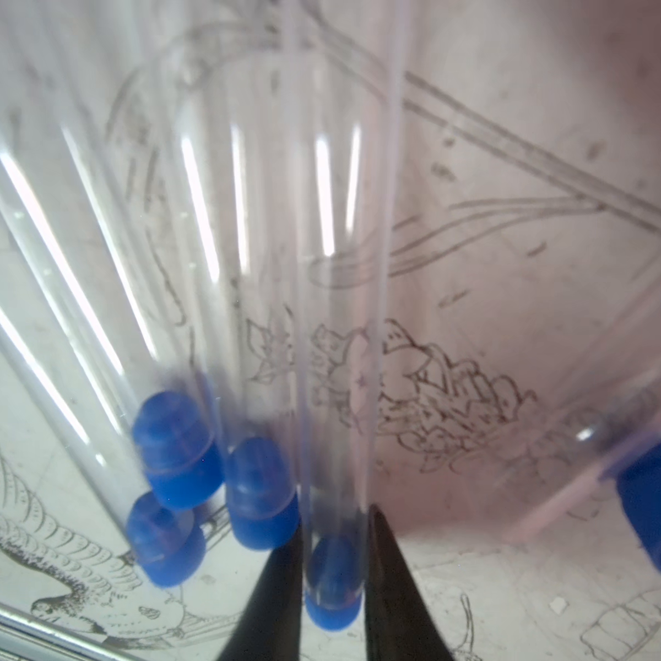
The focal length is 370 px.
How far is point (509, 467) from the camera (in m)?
0.080
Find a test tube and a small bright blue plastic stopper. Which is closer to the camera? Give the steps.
Test tube: pixel (344, 122), depth ≈ 5.2 cm
Small bright blue plastic stopper: pixel (172, 434), depth ≈ 7.5 cm
Comparison: 5.2 < 7.5
Answer: test tube
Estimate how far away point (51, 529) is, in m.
0.114
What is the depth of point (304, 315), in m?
0.067
